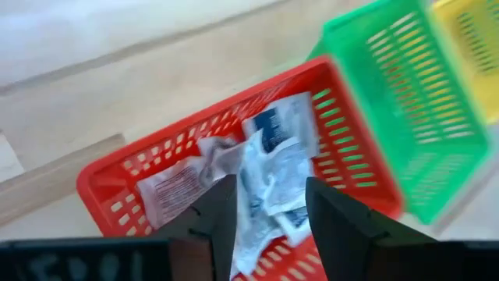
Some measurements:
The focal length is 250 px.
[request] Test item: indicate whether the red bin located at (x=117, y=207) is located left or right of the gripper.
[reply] The red bin located at (x=117, y=207)? left.
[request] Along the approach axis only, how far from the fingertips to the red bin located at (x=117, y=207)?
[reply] 0.005 meters more.
